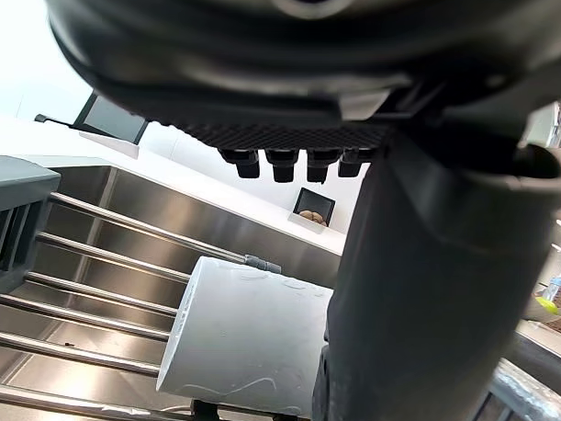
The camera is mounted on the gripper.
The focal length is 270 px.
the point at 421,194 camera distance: 1.9 inches
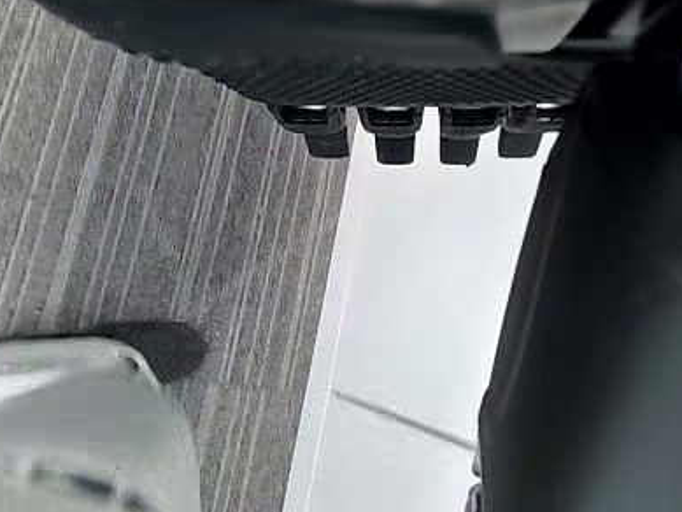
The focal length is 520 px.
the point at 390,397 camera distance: 16.5 inches
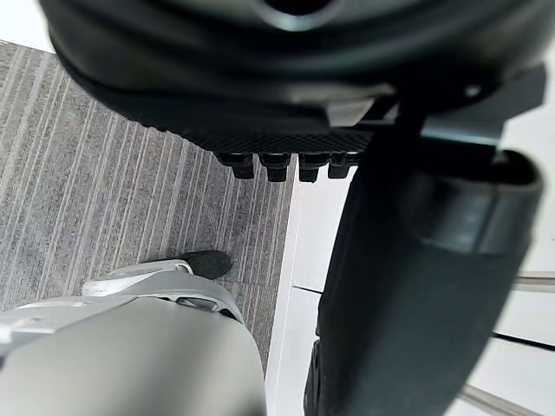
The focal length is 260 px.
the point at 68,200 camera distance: 21.6 inches
